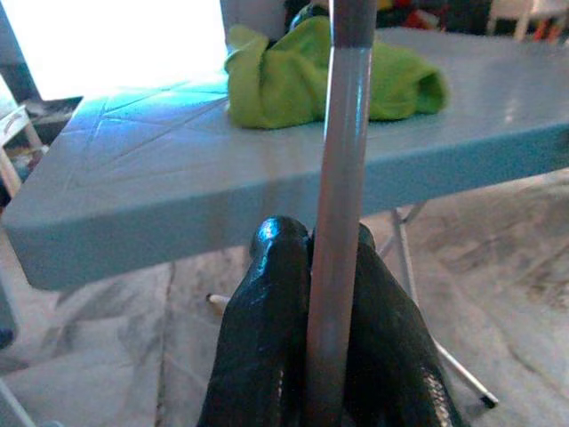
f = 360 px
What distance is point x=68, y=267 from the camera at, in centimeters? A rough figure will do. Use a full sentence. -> The distance from the camera to point x=68, y=267 is 18 centimeters.
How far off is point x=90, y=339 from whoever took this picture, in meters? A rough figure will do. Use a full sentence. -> Measured from the camera, point x=90, y=339 is 1.04 meters away.
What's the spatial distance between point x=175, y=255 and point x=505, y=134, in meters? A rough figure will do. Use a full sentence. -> Point x=175, y=255 and point x=505, y=134 sit about 0.23 meters from each other.
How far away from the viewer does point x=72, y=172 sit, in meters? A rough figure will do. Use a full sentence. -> The camera sees point x=72, y=172 at a depth of 0.22 meters.
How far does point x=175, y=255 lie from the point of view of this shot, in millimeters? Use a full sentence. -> Seen from the camera, point x=175, y=255 lies at a depth of 202 millimeters.
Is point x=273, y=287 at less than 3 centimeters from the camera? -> no
